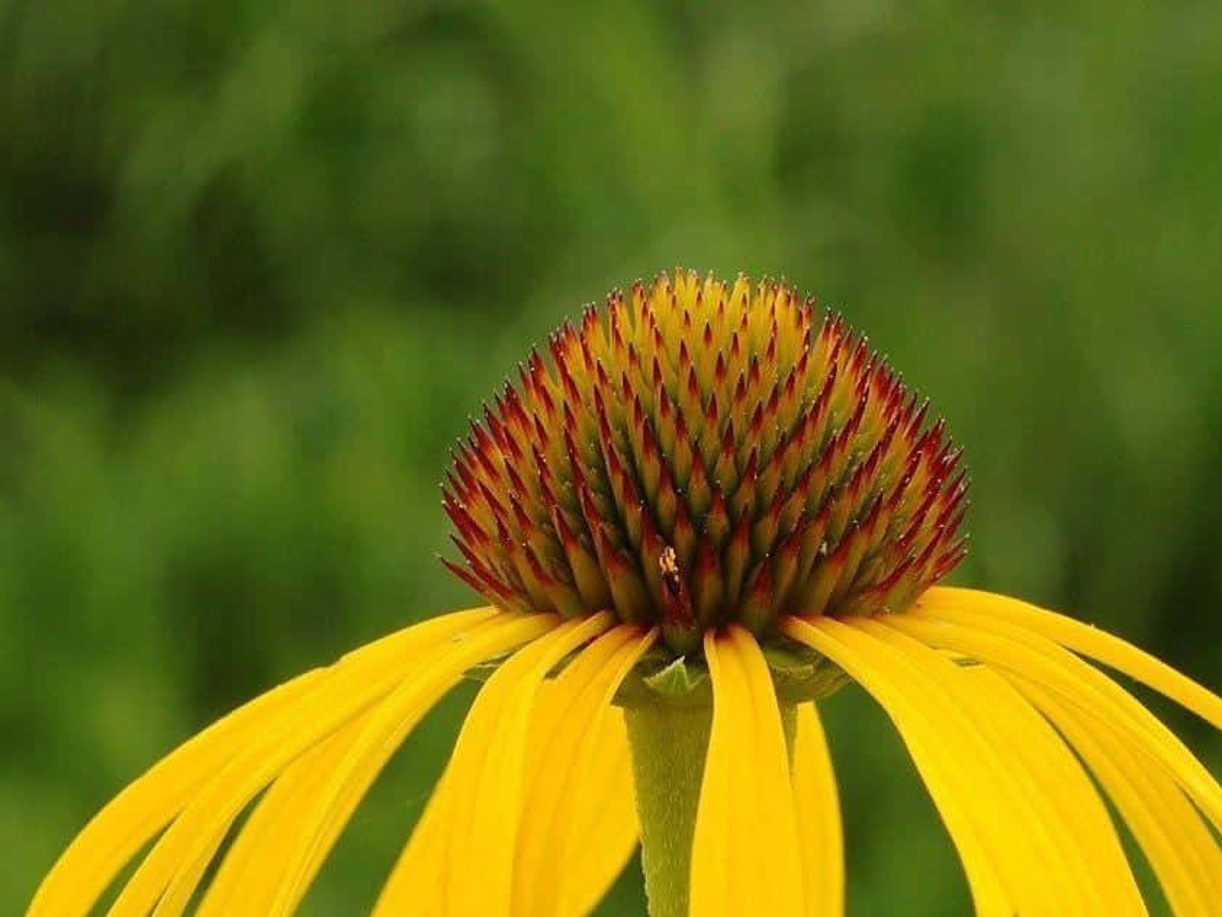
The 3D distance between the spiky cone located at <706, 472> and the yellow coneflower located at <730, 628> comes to 1.6 cm.
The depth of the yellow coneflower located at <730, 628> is 20.6 cm.
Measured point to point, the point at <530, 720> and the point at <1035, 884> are 3.0 cm apart.
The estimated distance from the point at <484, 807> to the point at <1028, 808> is 2.9 cm.
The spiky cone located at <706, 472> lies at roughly 21.8 cm from the camera.
